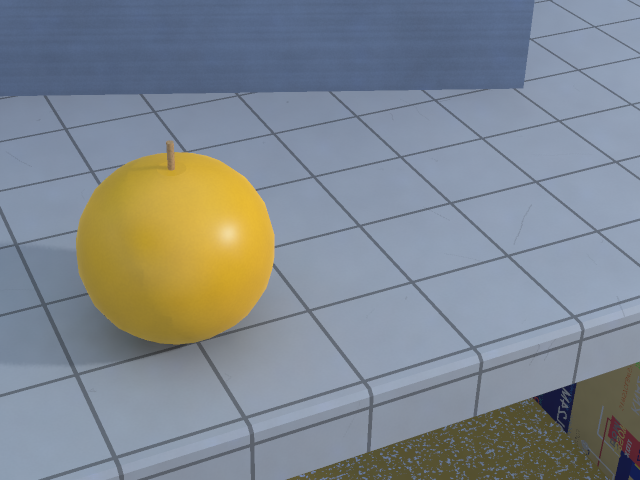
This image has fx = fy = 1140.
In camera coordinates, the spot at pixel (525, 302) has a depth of 433 mm.
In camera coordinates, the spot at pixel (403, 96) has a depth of 578 mm.
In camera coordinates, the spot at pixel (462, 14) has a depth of 563 mm.
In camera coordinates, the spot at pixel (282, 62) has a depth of 571 mm.
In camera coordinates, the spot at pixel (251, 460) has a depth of 380 mm.
